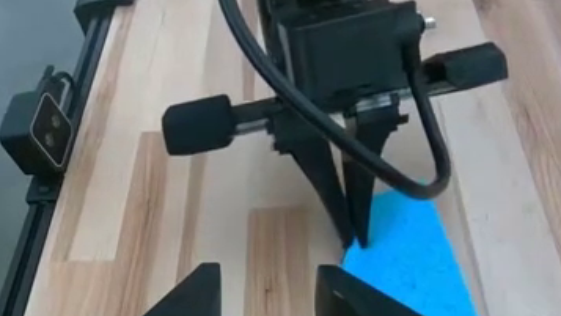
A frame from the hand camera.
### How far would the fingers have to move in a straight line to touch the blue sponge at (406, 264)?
0.192m

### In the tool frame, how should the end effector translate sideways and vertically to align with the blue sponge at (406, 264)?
0.091m to the right, 0.077m down

